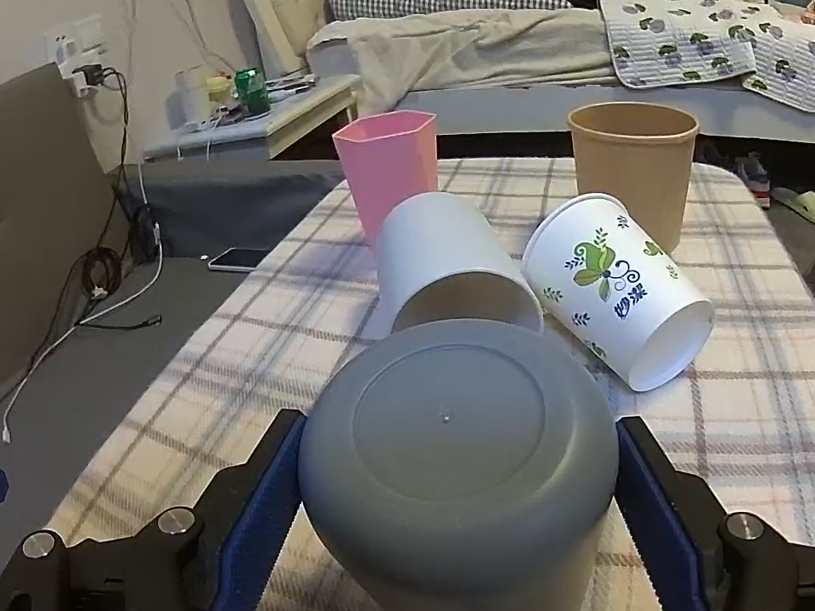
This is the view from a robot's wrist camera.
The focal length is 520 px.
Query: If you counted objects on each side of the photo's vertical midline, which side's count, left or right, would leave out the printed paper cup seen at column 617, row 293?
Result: left
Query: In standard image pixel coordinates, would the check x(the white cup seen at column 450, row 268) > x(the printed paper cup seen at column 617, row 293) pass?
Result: no
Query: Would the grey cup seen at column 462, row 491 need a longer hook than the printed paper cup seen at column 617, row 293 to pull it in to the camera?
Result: no
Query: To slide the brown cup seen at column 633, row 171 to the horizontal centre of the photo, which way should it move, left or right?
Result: left
